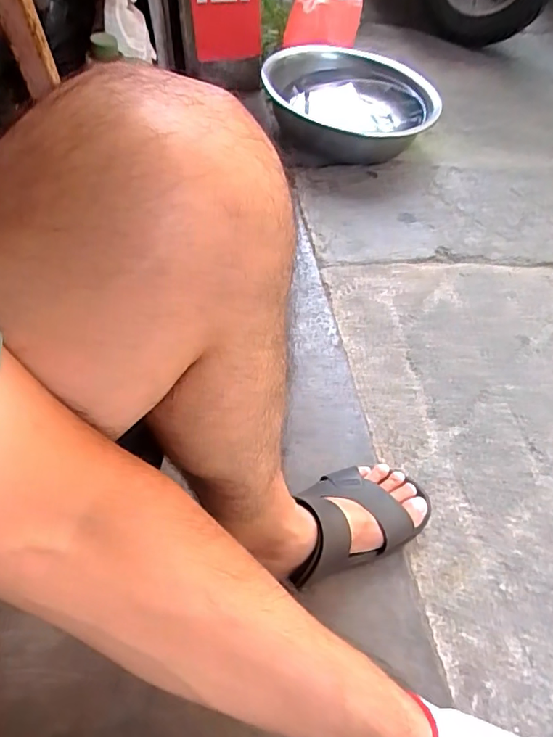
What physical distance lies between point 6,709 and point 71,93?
56.6cm

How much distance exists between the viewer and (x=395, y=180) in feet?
3.298

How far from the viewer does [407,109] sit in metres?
1.105

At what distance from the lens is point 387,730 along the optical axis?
0.275 meters

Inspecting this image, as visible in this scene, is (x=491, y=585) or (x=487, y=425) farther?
(x=487, y=425)

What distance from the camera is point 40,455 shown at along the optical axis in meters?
0.217

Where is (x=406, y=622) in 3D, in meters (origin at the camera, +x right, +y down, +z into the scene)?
(0.138, 0.270, 0.543)

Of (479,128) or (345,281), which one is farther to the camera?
(479,128)

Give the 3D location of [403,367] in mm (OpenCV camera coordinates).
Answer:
(188, -2, 756)

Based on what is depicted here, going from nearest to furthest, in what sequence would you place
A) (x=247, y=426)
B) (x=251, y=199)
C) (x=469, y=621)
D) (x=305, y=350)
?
(x=251, y=199) → (x=247, y=426) → (x=469, y=621) → (x=305, y=350)

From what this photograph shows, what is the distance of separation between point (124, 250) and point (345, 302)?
2.157 ft

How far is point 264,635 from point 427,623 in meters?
0.360

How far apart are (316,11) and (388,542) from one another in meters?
1.132

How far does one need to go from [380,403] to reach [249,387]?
457 millimetres

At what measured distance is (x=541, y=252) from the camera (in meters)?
0.962

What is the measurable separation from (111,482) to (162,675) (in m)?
0.105

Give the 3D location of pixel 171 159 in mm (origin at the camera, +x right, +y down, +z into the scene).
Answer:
(-38, -77, 187)

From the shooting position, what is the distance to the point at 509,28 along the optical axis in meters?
1.596

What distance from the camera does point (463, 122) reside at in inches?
50.72

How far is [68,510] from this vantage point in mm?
231

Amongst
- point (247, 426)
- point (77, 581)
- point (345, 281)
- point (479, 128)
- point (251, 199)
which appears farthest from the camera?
point (479, 128)

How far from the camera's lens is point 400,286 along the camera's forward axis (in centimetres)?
84.7

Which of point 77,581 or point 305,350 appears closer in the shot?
point 77,581
